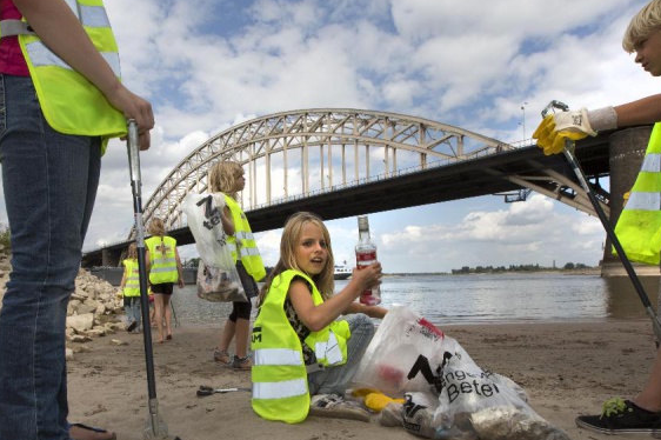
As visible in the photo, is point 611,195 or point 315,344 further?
point 611,195

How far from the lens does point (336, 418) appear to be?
2.21 meters

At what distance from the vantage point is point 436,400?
215cm

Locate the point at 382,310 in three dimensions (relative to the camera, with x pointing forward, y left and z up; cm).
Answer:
(255, -27, -47)

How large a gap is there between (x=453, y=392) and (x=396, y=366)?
38 cm

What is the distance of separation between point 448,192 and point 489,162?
6.22 metres

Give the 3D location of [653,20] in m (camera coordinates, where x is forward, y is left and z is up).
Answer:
(2.17, -1.38, 0.84)

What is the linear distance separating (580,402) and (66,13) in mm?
2872

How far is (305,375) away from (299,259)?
0.57 meters

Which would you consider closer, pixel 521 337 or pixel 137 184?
pixel 137 184

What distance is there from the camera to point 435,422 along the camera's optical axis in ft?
6.11

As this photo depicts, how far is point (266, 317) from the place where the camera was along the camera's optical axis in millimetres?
2295

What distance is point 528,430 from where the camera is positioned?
1734mm

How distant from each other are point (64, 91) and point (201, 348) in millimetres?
4329

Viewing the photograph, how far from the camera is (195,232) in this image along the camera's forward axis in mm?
4042

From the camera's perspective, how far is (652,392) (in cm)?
201

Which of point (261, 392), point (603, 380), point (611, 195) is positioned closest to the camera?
point (261, 392)

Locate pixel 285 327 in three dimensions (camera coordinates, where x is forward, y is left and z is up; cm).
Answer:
(224, 20, -49)

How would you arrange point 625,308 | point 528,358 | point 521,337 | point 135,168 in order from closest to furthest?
point 135,168
point 528,358
point 521,337
point 625,308

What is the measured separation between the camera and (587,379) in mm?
3327

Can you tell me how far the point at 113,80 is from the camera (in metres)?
1.65

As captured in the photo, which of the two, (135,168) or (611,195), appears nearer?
(135,168)

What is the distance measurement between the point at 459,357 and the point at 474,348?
9.80ft
